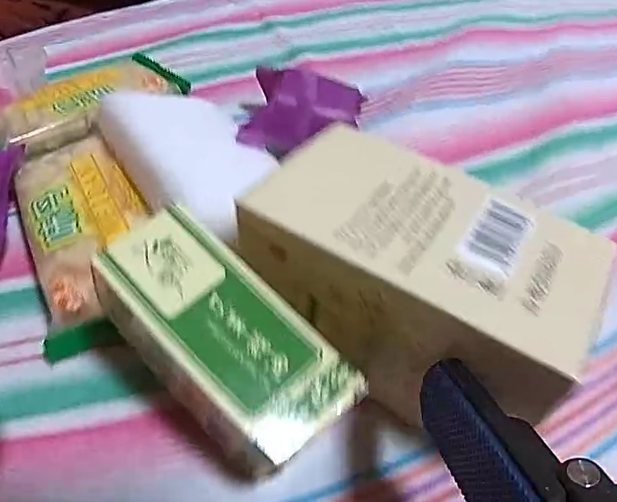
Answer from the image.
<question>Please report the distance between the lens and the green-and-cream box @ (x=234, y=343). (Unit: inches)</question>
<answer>about 4.8 inches</answer>
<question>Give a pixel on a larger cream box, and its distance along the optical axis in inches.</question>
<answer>(x=435, y=259), 4.9 inches</answer>
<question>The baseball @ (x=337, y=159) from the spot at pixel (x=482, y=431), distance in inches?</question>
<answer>I'd need a view that shows the baseball, and this one doesn't.</answer>
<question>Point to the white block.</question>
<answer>(x=184, y=142)</answer>
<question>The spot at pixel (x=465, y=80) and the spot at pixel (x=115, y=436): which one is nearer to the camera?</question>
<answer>the spot at pixel (x=115, y=436)</answer>
